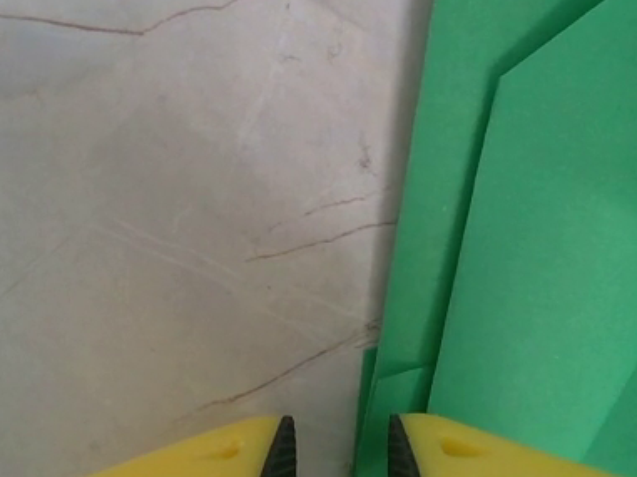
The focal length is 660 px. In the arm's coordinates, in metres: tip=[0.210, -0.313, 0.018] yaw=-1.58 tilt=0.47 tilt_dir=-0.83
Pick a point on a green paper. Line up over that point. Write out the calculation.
Green paper: at (629, 138)
Spot straight below the gripper: (333, 436)
Offset right in the image ≈ 0.042 m
Offset up in the image ≈ 0.043 m
Image right, in the arm's axes = (cos(yaw), sin(yaw)) = (cos(-1.58), sin(-1.58)) = (-0.009, -1.000)
Image up, in the arm's axes = (-sin(yaw), cos(yaw)) = (1.000, -0.009)
Move = offset right × image right + offset up × image up = 0.042 × (-0.009, -1.000) + 0.043 × (1.000, -0.009) = (0.043, -0.042) m
New position = tip + move = (0.210, -0.313) + (0.043, -0.042) = (0.253, -0.355) m
Length of the move = √(0.043² + (-0.042)²) = 0.060 m
Lined up already (within 0.02 m)? 0.060 ≥ 0.02, so no
